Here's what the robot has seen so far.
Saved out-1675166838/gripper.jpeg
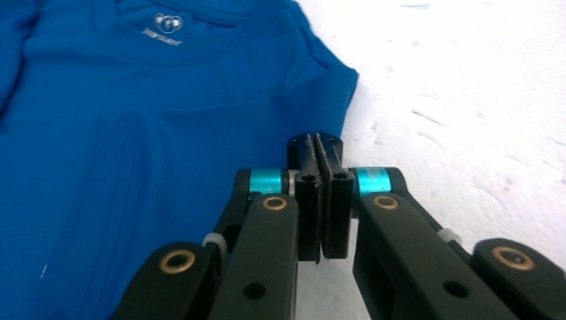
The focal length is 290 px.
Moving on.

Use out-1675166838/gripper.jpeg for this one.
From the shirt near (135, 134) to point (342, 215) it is 10.7 cm.
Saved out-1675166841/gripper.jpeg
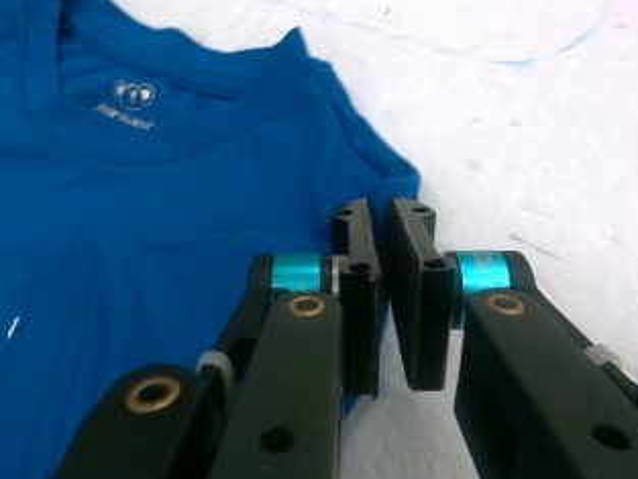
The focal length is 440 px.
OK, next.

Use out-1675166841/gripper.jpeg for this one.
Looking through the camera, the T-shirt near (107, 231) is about 14.4 cm away.
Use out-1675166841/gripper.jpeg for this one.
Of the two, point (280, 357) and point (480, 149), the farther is point (480, 149).
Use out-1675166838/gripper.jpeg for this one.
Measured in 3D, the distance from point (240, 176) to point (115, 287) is 6.7 cm.
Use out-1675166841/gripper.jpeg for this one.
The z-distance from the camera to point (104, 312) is 12.8 cm.
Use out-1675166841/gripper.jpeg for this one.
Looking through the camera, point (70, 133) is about 16.6 cm away.
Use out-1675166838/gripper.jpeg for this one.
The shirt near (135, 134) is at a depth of 13.8 cm.
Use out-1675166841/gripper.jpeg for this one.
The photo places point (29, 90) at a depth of 18.2 cm.
